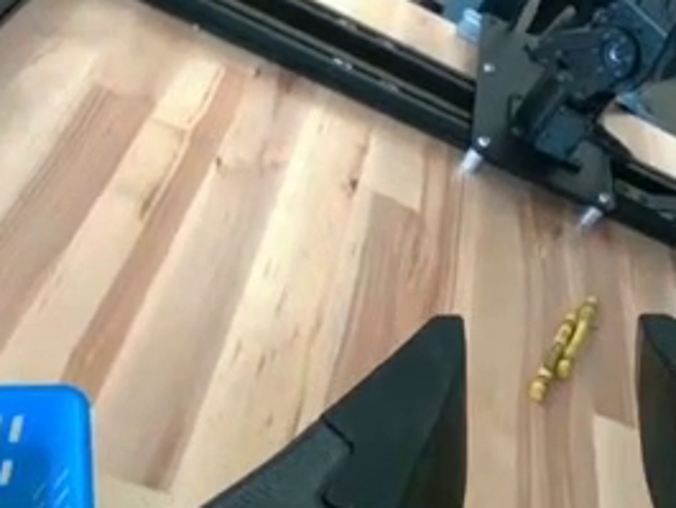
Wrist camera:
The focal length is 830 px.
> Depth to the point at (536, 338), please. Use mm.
524 millimeters
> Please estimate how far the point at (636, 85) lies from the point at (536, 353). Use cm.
20.3 centimeters
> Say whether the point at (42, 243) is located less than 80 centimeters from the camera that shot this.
yes
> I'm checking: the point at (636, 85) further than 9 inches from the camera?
yes
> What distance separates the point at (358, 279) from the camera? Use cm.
49.8 centimeters
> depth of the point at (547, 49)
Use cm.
58.8 centimeters
